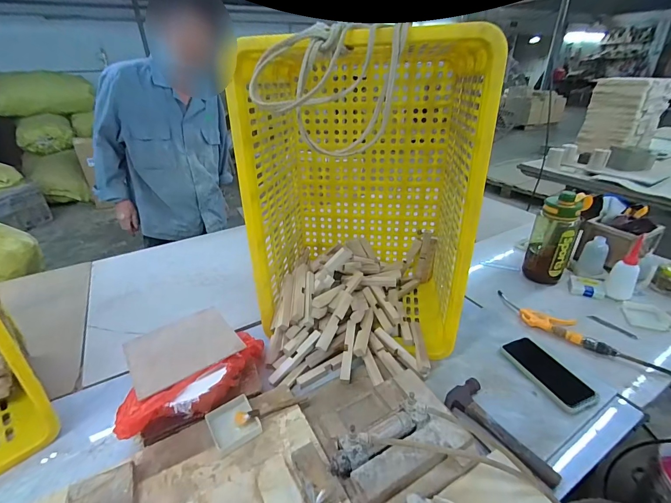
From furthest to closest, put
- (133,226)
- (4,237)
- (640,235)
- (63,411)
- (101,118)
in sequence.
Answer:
1. (133,226)
2. (101,118)
3. (4,237)
4. (640,235)
5. (63,411)

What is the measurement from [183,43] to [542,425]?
1.46 meters

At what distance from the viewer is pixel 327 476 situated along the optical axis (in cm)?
45.9

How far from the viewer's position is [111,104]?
112.8 cm

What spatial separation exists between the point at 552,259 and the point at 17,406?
49.43 inches

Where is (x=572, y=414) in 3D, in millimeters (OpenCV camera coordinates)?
(422, 290, 588)

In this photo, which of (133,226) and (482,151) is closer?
(482,151)

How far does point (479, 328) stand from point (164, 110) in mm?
1241

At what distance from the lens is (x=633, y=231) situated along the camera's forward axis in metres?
0.90

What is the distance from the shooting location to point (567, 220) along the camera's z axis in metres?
0.85

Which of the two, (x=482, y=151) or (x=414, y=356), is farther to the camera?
(x=414, y=356)

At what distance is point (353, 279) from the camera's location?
2.658 ft

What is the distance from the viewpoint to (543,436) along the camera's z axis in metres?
0.56

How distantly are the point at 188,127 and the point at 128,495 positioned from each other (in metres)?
1.17

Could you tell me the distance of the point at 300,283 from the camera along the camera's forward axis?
769mm

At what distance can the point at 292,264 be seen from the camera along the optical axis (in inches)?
34.43

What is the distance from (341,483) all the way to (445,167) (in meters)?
0.67

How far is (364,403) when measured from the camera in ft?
1.94

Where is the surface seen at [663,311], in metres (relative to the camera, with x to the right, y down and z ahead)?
(0.793, 0.146, 0.800)

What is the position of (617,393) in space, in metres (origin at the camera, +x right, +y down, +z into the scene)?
(0.539, 0.271, 0.632)

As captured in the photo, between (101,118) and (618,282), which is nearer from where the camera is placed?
(618,282)

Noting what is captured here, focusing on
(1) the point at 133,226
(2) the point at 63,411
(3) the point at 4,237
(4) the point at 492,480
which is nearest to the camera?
(4) the point at 492,480

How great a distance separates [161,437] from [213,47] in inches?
50.64
